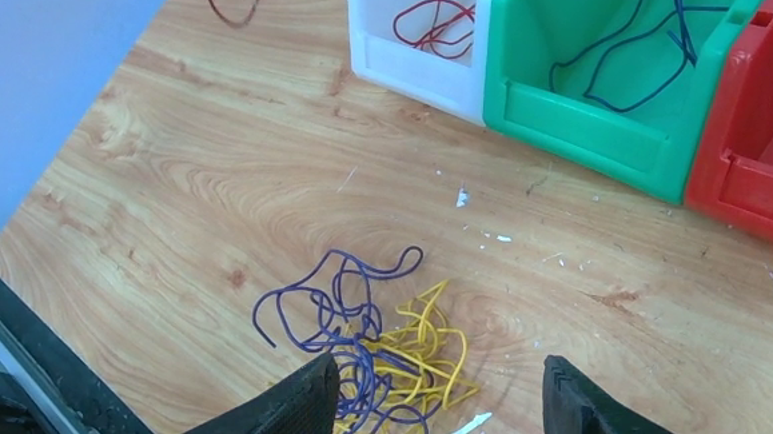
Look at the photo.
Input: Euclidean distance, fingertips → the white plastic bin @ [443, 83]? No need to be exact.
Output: About 23 cm.
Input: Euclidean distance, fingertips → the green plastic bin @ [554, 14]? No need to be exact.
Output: About 24 cm.
